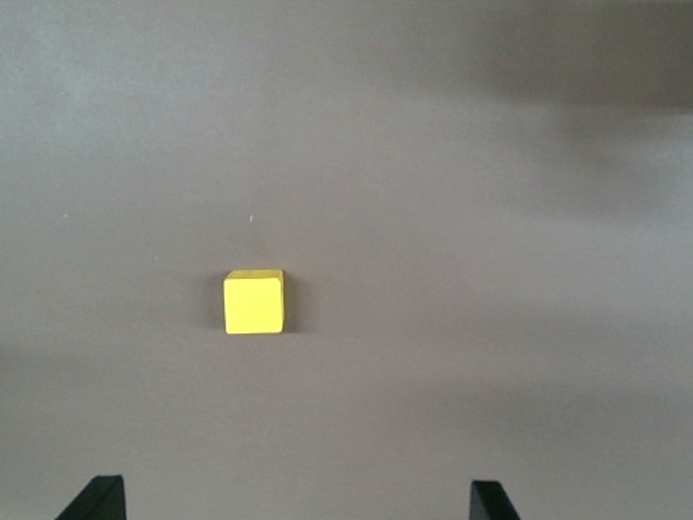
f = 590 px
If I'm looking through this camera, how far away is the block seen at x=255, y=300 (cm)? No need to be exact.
51
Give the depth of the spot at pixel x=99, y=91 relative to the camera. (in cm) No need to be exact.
53
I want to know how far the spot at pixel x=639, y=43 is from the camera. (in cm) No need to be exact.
54
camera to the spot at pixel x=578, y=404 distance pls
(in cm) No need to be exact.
59
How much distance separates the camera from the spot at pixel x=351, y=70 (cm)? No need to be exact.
54
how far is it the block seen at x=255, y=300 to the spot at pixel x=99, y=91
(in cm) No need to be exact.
24
